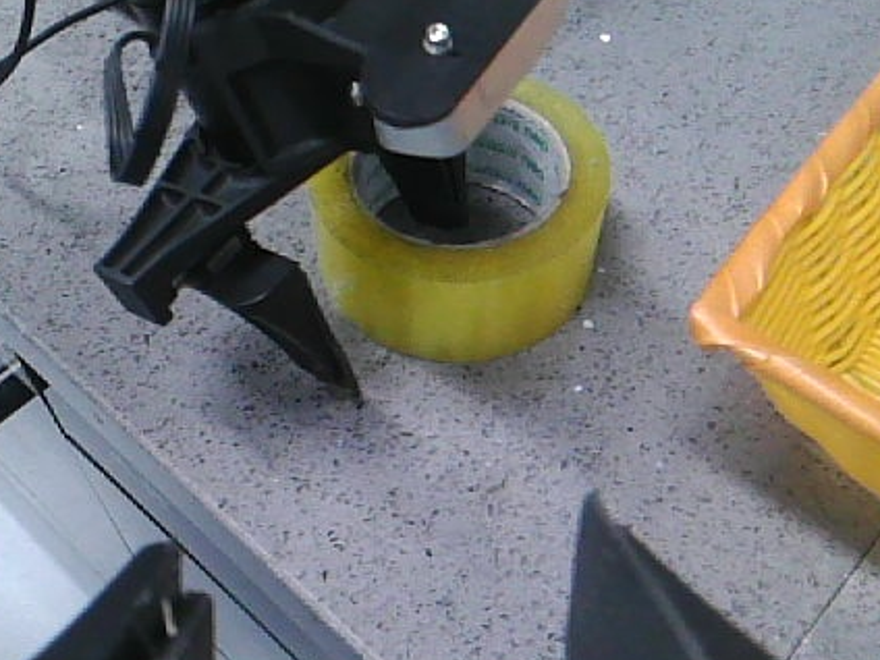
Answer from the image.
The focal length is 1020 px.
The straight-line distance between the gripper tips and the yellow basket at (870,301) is 30 cm.
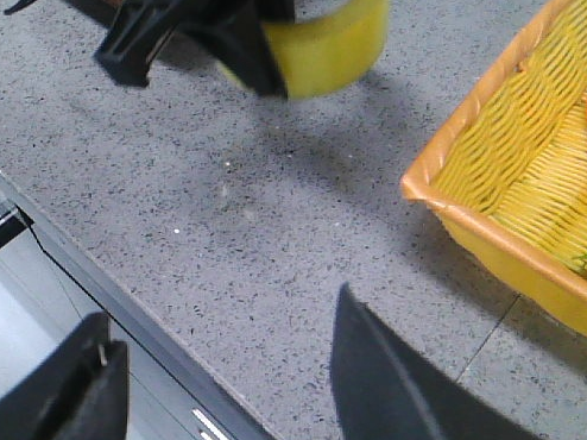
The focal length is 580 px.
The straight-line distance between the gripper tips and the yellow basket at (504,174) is 30 cm.
